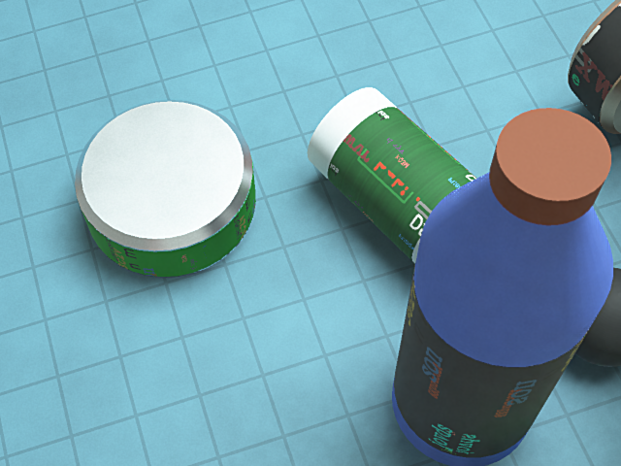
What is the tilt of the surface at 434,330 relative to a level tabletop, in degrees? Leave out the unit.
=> 89
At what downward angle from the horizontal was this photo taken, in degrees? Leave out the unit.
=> 61
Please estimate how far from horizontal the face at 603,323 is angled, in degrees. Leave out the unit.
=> 38
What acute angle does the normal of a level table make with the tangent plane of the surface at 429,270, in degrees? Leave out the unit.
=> 24
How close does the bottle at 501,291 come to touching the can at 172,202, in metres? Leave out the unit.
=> 0.096
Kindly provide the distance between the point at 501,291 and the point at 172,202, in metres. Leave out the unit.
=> 0.196
